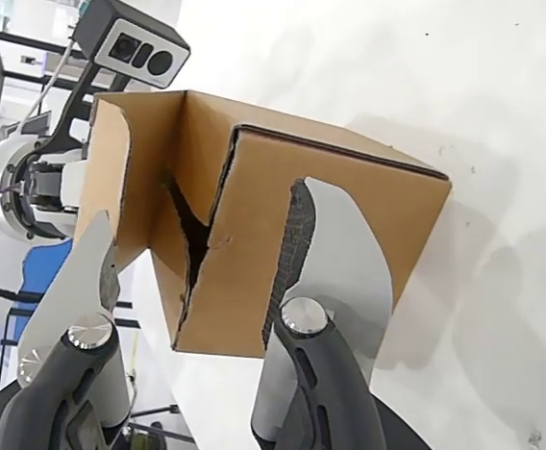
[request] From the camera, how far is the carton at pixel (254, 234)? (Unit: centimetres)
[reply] 14.9 cm
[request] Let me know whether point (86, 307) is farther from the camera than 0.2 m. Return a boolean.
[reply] false
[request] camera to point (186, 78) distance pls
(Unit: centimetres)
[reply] 54.7 cm
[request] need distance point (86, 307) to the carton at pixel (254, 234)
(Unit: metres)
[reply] 0.065 m
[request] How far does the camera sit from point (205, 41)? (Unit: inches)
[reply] 19.3 in
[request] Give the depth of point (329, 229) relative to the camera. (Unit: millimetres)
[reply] 105 mm
